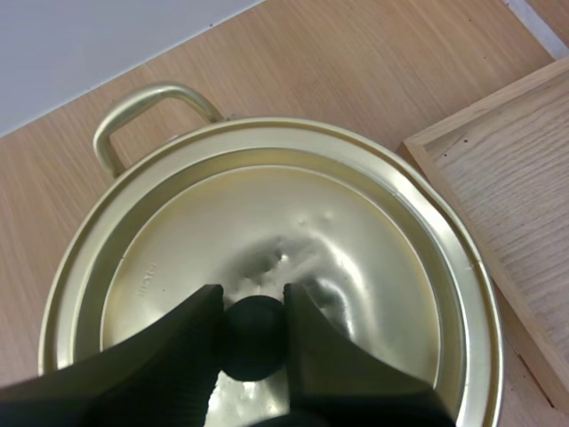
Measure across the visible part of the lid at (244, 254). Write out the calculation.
Actual size ≈ 15.7 cm
Endpoints: (77, 233), (490, 286)
Size in pixels = sqrt((490 - 77)^2 + (286 - 233)^2) = 416 px
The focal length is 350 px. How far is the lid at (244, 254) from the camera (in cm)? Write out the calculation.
Depth = focal length * actual size / size in pixels = 350 * 15.7 / 416 = 13.2 cm
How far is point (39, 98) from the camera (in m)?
0.23
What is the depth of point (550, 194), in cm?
19.6
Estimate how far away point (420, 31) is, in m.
0.23
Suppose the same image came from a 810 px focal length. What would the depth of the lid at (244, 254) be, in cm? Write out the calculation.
Depth = focal length * actual size / size in pixels = 810 * 15.7 / 416 = 30.6 cm
